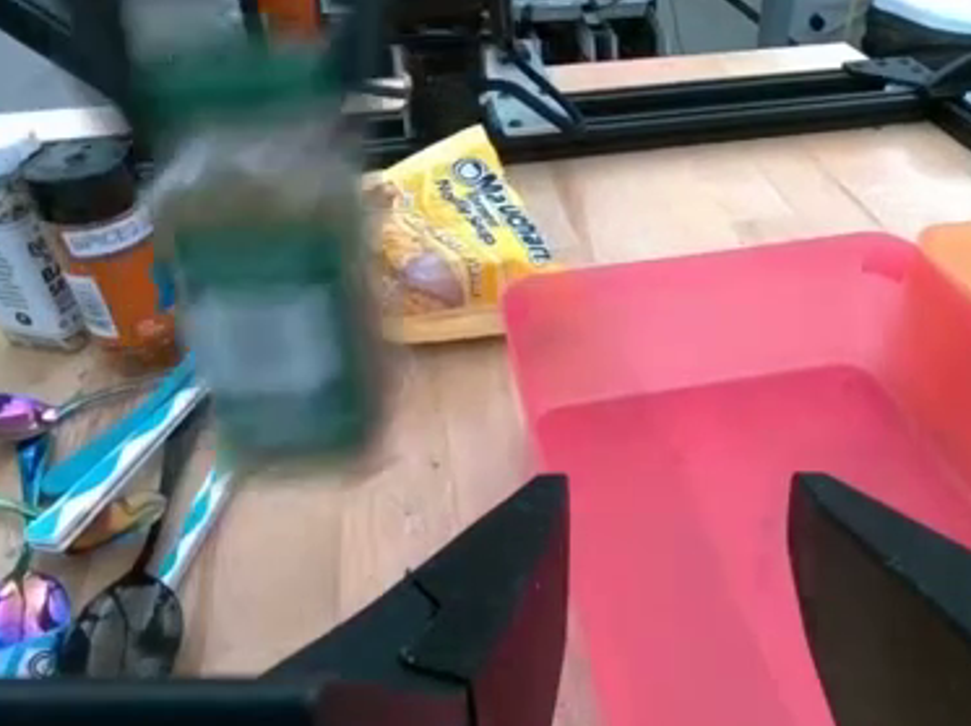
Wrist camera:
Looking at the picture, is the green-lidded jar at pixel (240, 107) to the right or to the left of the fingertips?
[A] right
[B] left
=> [B]
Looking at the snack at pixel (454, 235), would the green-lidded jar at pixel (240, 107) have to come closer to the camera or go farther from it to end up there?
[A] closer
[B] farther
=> [B]
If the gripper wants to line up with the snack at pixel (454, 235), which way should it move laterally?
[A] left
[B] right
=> [A]
